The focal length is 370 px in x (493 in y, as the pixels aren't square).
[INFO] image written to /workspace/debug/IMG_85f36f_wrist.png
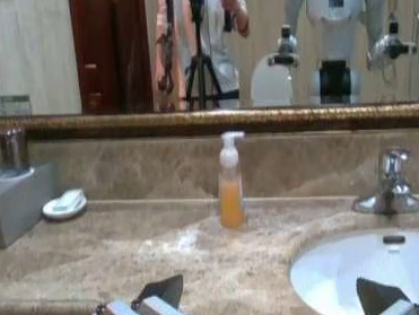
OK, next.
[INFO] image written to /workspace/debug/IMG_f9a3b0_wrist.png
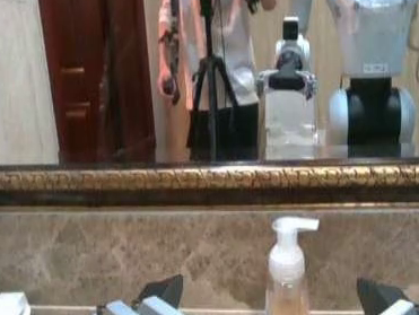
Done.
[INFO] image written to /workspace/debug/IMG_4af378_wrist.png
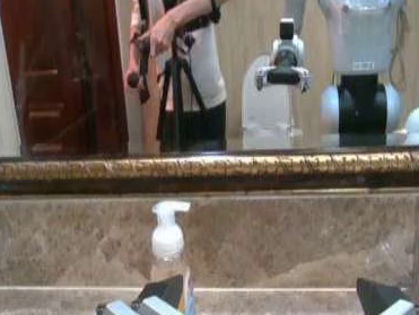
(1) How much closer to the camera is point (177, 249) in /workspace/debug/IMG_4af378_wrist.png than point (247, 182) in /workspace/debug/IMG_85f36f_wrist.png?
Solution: 45.9 cm
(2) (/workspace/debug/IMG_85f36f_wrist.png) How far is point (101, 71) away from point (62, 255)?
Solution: Approximately 173.2 cm
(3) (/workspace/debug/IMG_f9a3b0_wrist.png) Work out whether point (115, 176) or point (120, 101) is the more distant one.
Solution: Point (120, 101)
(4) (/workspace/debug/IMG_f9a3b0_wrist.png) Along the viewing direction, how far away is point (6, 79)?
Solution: Approximately 108.2 cm
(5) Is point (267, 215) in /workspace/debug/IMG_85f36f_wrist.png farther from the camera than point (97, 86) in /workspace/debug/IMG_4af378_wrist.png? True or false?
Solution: False
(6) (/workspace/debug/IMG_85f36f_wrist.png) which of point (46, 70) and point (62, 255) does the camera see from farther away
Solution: Point (46, 70)
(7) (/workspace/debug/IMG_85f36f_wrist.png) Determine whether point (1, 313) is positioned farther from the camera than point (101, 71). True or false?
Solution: False
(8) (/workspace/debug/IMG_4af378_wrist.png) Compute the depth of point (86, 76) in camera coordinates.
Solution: Approximately 206.3 cm
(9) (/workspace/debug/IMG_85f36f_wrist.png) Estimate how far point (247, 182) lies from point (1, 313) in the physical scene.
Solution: Approximately 55.4 cm
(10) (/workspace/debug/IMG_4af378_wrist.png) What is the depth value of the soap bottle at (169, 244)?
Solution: Approximately 49.9 cm
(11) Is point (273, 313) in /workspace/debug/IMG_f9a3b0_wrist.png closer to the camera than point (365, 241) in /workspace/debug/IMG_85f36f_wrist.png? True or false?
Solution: True
